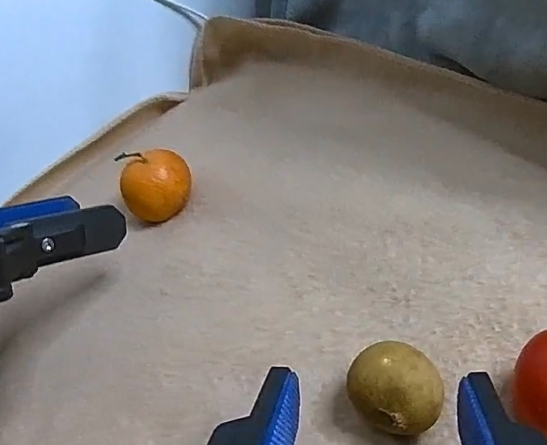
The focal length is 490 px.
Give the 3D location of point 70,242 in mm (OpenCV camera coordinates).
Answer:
(-82, 7, 184)

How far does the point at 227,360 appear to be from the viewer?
0.563 ft

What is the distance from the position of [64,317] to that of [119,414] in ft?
0.218

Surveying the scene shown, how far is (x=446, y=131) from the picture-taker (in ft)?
0.716

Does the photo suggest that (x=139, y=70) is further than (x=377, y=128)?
Yes

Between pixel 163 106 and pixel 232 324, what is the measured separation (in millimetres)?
197

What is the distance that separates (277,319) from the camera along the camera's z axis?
17.8 centimetres

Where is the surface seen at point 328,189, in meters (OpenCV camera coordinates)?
(0.025, -0.015, 0.218)

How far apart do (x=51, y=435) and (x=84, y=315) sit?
5.9 cm

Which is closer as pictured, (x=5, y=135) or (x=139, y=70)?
(x=5, y=135)

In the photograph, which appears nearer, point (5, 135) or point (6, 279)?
point (6, 279)

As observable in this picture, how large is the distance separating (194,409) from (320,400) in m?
0.046

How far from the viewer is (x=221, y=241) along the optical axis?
217 mm

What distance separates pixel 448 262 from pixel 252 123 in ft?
0.494

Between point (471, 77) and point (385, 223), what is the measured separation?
93 millimetres

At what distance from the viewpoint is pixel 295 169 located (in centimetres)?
23.6

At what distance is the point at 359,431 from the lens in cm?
13.8

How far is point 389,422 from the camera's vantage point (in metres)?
0.125

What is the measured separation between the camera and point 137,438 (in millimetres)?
159

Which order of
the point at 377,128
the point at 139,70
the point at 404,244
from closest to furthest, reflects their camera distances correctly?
the point at 404,244 → the point at 377,128 → the point at 139,70

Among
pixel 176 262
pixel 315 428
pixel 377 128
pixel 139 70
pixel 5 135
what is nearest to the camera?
pixel 315 428

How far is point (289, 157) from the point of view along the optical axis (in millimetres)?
244

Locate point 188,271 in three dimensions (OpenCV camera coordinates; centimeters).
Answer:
(-3.7, 2.1, 21.0)
